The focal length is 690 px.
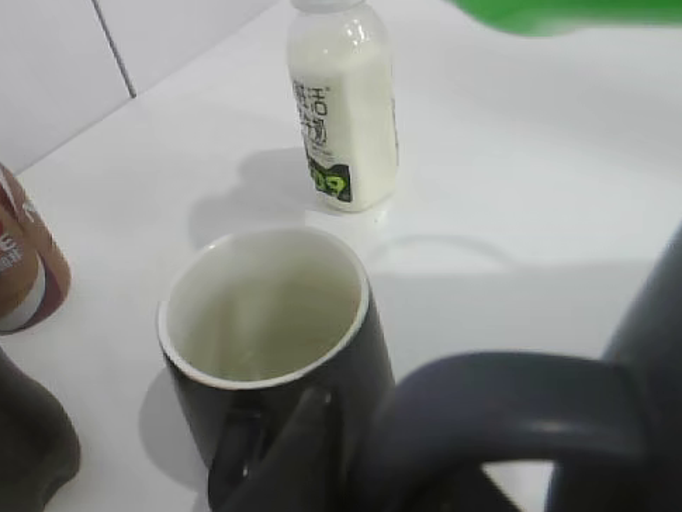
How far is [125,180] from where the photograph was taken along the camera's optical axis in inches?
17.80

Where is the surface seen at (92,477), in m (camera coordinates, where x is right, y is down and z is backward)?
(-0.110, 0.098, -0.309)

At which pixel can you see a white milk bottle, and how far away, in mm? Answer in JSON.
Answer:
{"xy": [342, 80], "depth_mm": 338}

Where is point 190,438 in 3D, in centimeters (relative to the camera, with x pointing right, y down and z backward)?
(-6.8, 8.3, -31.6)

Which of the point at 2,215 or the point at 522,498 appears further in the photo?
the point at 2,215

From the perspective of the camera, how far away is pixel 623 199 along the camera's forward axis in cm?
38.7

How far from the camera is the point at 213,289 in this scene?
28.0 cm

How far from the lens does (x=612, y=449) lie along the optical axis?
0.234 feet

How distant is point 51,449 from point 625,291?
0.273 meters

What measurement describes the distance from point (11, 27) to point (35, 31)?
0.049 feet

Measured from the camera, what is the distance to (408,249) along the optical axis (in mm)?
381

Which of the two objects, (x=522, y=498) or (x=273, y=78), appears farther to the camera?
(x=273, y=78)

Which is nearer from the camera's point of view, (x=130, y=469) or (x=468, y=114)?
(x=130, y=469)

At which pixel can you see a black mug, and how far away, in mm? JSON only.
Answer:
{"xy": [270, 321], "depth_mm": 311}

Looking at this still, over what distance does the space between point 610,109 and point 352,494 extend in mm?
417

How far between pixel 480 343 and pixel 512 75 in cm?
23.1

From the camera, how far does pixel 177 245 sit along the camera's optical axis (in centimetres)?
40.5

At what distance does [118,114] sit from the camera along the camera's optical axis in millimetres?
506

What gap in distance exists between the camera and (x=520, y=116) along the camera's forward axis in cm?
45.0
